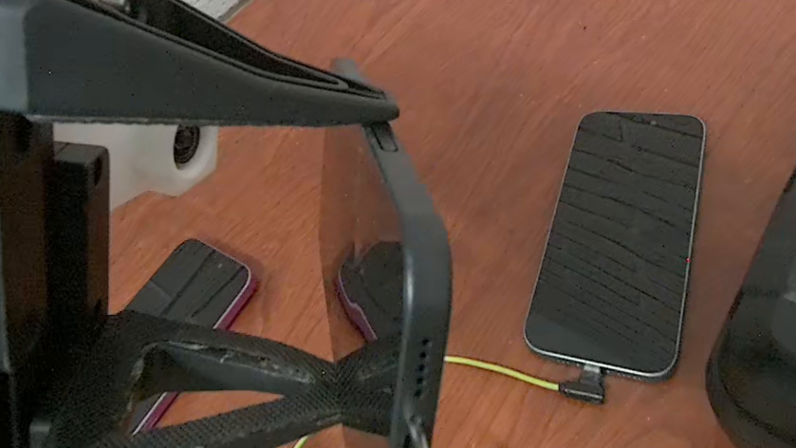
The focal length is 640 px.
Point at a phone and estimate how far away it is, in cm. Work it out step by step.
Location: (607, 305)
Opposite edges: (546, 245), (689, 263)
Size in pixels = sqrt((689 - 546)**2 + (263 - 245)**2) = 144 px
Real size ~ 6.8 cm
Depth = focal length * real size / size in pixels = 640 * 6.8 / 144 = 30.2 cm
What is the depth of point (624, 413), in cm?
27.2
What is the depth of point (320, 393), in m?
0.157
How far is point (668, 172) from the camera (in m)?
0.334
